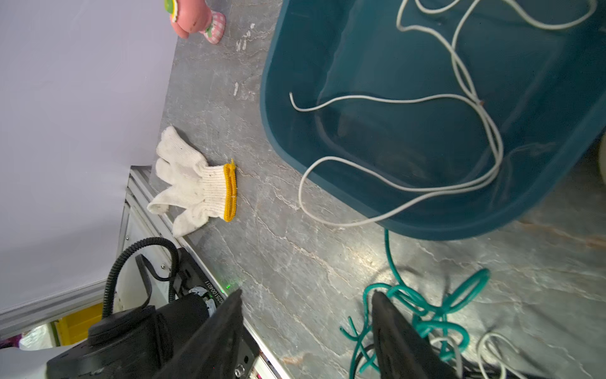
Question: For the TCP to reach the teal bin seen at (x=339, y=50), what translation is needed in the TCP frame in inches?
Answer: 1.2 in to the right; 3.9 in up; 5.9 in forward

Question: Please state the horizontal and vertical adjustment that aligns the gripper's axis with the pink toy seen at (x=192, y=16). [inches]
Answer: 5.0 in to the left; 5.4 in up

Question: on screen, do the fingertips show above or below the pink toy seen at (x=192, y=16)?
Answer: below

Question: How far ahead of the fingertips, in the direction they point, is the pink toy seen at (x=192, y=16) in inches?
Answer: 9.2 in

